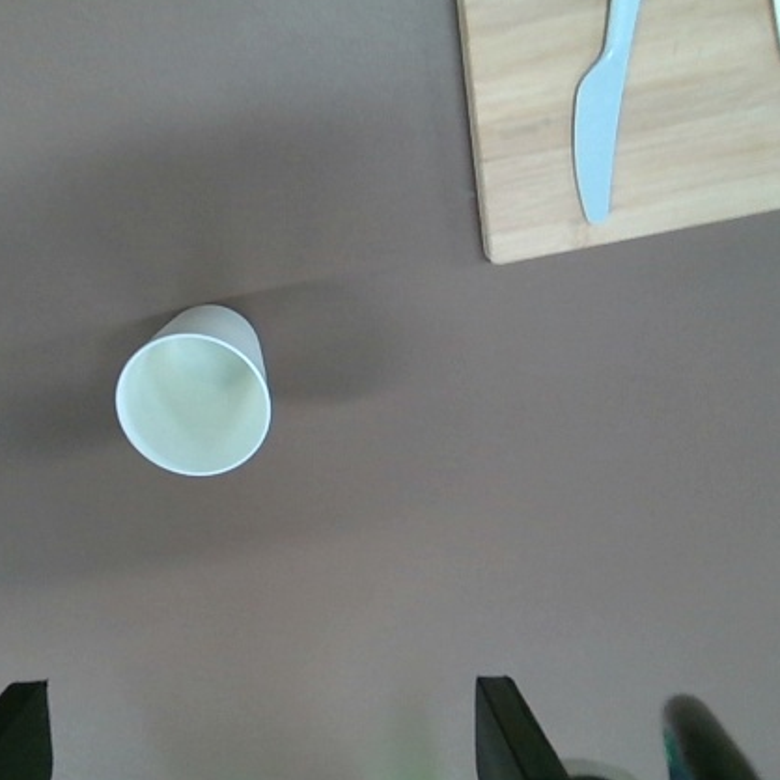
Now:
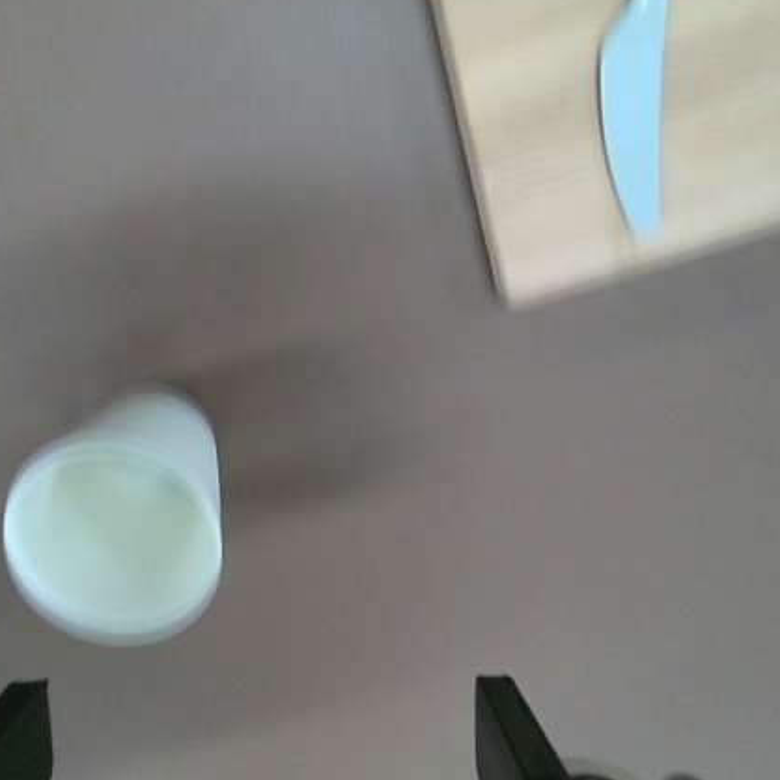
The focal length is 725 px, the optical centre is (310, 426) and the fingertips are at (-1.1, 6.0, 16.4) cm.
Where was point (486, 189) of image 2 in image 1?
[484, 179]
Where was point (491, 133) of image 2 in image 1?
[492, 138]
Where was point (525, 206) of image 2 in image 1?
[511, 194]
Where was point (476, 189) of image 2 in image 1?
[477, 177]
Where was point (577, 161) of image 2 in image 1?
[553, 165]
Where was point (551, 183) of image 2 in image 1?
[532, 180]
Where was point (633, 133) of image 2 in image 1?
[595, 150]
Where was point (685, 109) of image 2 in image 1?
[634, 135]
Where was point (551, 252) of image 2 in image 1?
[526, 230]
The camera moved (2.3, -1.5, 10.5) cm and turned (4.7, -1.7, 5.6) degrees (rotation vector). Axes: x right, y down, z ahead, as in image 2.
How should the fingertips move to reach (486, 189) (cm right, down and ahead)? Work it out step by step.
Match in image 1: (484, 179)
Lens distortion: small
With the camera's turn undone = (484, 179) rotated by (-4.7, 1.7, -5.6) degrees = (481, 226)
Parallax in y = 226 - 189 = 37 px
Pixels from centre = 226 - 426 = -200 px
Depth = (focal length · move down - pixels from centre · move ahead) / parallax = (725 · (-1.5) - (-200) · 10.5) / 37 = (-1087.5 - (-2100)) / 37 = 1012.5 / 37 = 27.4 cm
Right of the camera = (x - centre x) · depth / focal length = (486 - 310) · 27.4 / 725 = 6.7 cm
Down from the camera = (y - centre y) · depth / focal length = (189 - 426) · 27.4 / 725 = -9.0 cm
Offset = (right, down, depth) - fingertips = (6.7, -9.0, 27.4) - (-1.1, 6.0, 16.4) = (7.8, -15.0, 11.0) cm
Is that point where the fingertips would close? no
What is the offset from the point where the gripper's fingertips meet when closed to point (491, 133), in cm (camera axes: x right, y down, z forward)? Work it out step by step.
Match in image 1: (492, 138)
Lens distortion: small
With the camera's turn undone = (492, 138) rotated by (-4.7, 1.7, -5.6) degrees = (484, 186)
Parallax in y = 186 - 133 = 53 px
Pixels from centre = 186 - 426 = -240 px
Depth = (focal length · move down - pixels from centre · move ahead) / parallax = (725 · (-1.5) - (-240) · 10.5) / 53 = (-1087.5 - (-2520)) / 53 = 1432.5 / 53 = 27.0 cm
Right of the camera = (x - centre x) · depth / focal length = (491 - 310) · 27.0 / 725 = 6.7 cm
Down from the camera = (y - centre y) · depth / focal length = (133 - 426) · 27.0 / 725 = -10.9 cm
Offset = (right, down, depth) - fingertips = (6.7, -10.9, 27.0) - (-1.1, 6.0, 16.4) = (7.8, -16.9, 10.6) cm
Is that point where the fingertips would close? no
